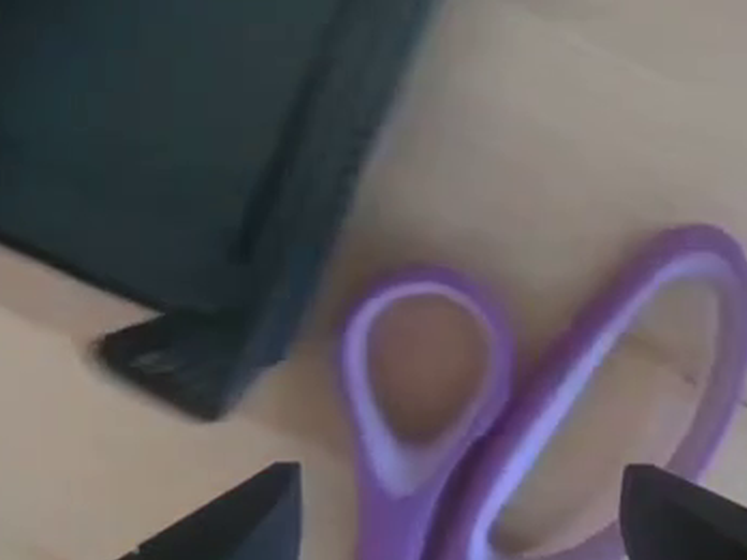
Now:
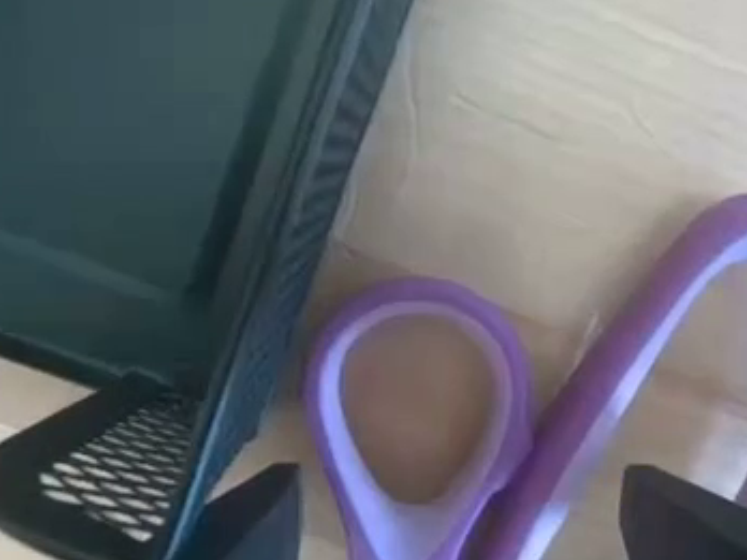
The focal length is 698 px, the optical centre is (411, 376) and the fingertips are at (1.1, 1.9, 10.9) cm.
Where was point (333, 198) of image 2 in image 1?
[353, 194]
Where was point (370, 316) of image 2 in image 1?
[388, 293]
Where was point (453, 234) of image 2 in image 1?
[452, 232]
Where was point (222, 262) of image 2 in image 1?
[259, 231]
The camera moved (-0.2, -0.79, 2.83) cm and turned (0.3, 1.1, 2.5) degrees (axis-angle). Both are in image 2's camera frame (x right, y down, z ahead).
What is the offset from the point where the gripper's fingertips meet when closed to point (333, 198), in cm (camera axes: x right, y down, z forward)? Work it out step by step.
In image 1: (353, 194)
Lens distortion: small
Corrected for the turn = (353, 194) rotated by (-0.3, -1.1, -2.5) degrees = (332, 201)
Shift in y = 201 - 198 = 3 px, too small to triangulate
Estimated depth: about 9.3 cm
Right of the camera = (x - centre x) * depth / focal length = (333 - 411) * 9.3 / 698 = -1.0 cm
Down from the camera = (y - centre y) * depth / focal length = (198 - 376) * 9.3 / 698 = -2.4 cm
Offset = (right, down, depth) - fingertips = (-1.0, -2.4, 9.3) - (1.1, 1.9, 10.9) = (-2.1, -4.3, -1.6) cm
Would the fingertips close on that exact spot? no
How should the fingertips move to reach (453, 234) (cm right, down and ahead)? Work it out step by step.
In image 1: (452, 232)
Lens distortion: small
Corrected for the turn = (452, 232) rotated by (-0.3, -1.1, -2.5) degrees = (432, 235)
Shift in x = 432 - 453 = -21 px
Pixels from centre = 432 - 411 = 21 px
Depth = (focal length * move right - pixels from centre * move ahead) / shift = (698 * (-0.2) - 21 * 2.83) / (-21) = (-139.6 - 59.43) / (-21) = -199.03 / (-21) = 9.5 cm
Right of the camera = (x - centre x) * depth / focal length = (453 - 411) * 9.5 / 698 = 0.6 cm
Down from the camera = (y - centre y) * depth / focal length = (234 - 376) * 9.5 / 698 = -1.9 cm
Offset = (right, down, depth) - fingertips = (0.6, -1.9, 9.5) - (1.1, 1.9, 10.9) = (-0.5, -3.8, -1.4) cm
Would the fingertips close on that exact spot? no
